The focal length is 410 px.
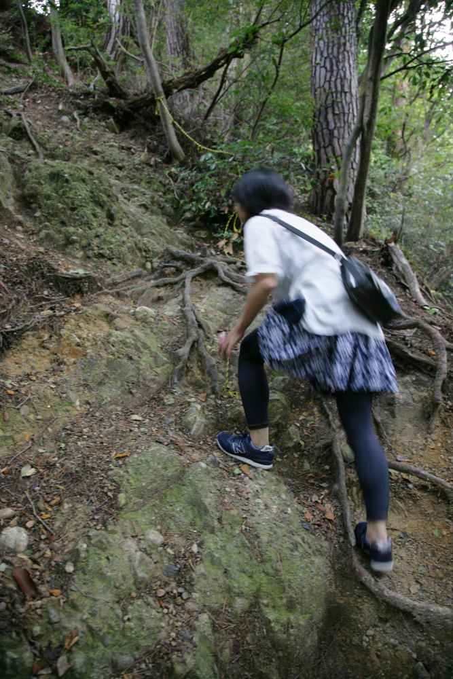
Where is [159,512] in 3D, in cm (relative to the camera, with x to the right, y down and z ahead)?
(-37, 96, 228)

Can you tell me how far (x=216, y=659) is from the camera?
1925 mm

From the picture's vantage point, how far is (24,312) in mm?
2982

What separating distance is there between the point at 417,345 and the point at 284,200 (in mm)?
2119

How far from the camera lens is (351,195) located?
561cm

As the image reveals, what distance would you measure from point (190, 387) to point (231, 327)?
849mm

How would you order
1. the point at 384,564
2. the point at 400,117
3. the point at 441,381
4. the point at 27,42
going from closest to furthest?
the point at 384,564 → the point at 441,381 → the point at 27,42 → the point at 400,117

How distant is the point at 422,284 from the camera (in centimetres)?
473

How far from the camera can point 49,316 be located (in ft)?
9.79

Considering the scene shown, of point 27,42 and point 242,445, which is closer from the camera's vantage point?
point 242,445

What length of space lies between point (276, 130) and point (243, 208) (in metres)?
4.17

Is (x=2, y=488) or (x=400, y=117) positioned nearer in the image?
(x=2, y=488)

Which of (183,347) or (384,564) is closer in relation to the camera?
(384,564)

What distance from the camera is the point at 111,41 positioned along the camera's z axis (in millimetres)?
8469

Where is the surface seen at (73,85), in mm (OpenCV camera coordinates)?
(-2484, -4117, 6688)

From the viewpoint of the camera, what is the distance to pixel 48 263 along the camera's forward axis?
338cm

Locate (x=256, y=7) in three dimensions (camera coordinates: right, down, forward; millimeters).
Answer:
(410, -4561, 5668)

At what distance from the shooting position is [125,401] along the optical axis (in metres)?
2.84

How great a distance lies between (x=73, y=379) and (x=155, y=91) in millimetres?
4517

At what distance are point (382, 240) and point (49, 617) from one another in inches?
210

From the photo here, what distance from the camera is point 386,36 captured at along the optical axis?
3.79 meters

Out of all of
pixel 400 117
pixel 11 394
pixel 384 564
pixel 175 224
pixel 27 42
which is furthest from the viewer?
pixel 400 117

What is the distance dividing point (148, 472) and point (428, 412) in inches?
83.4
